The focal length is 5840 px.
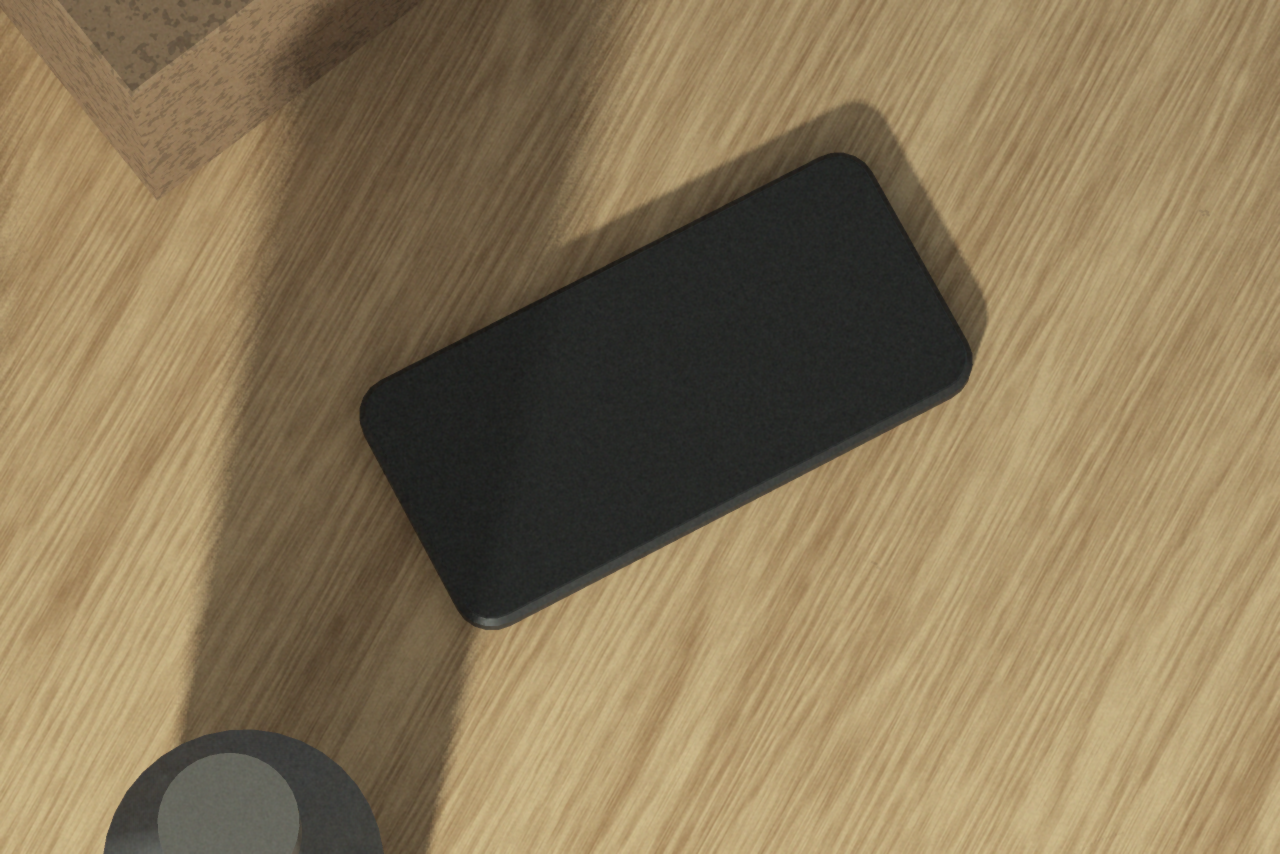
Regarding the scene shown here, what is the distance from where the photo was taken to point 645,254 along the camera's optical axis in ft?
4.762

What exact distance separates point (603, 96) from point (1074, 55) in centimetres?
11.9

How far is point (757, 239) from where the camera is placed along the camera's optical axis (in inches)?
57.20

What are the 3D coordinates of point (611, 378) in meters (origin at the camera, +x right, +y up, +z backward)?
(-0.007, 0.012, -1.444)

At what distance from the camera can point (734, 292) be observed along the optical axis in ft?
4.755

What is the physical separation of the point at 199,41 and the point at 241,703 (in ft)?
0.550

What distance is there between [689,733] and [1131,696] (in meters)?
0.109

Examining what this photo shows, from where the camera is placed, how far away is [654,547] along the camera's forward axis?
143.5 cm

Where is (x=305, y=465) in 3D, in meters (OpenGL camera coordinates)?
(-0.083, -0.010, -1.446)

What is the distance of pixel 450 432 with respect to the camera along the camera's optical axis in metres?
1.440

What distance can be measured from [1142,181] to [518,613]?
0.193 meters

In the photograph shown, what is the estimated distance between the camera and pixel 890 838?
142.5cm

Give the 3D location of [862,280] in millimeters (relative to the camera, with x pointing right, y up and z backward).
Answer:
(55, 36, -1451)

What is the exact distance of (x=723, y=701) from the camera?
1433 millimetres

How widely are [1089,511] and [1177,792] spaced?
2.89 inches

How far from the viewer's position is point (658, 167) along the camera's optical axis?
146.6 centimetres

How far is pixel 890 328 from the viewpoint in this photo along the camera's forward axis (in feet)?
4.750

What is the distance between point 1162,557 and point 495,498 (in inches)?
6.52
